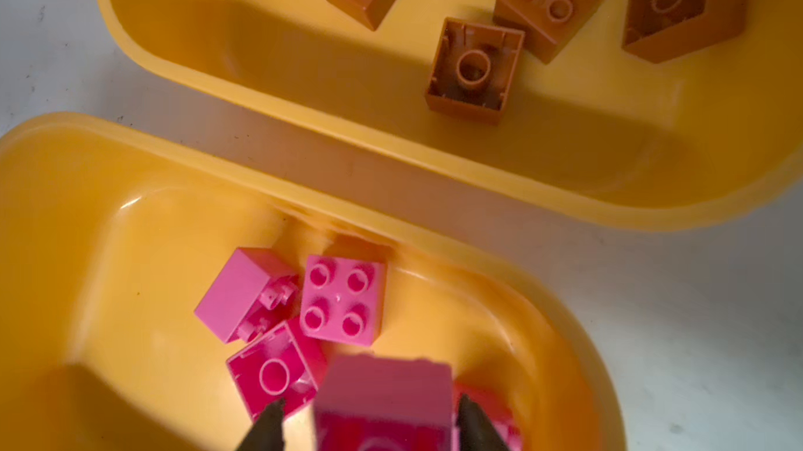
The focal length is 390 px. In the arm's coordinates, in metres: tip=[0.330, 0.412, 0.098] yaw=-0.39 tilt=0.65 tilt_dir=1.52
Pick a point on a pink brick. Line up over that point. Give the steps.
Pink brick: at (383, 447)
Going straight down, the gripper lands at: (372, 423)
Offset right in the picture ≈ 0.005 m
Offset up in the picture ≈ -0.001 m
Picture right, in the arm's axes = (cos(yaw), sin(yaw)) = (cos(-0.39), sin(-0.39)) = (0.925, -0.380)
Picture up, in the arm's axes = (-sin(yaw), cos(yaw)) = (0.380, 0.925)
Move = offset right · picture right + offset up · picture up = 0.005 · (0.925, -0.380) + (-0.001) · (0.380, 0.925) = (0.004, -0.003) m
Target = tip + move = (0.330, 0.412) + (0.004, -0.003) = (0.334, 0.409) m
Length of the move = √(0.004² + (-0.003)²) = 0.005 m
Lined up already (within 0.02 m)? 0.005 < 0.02, so yes
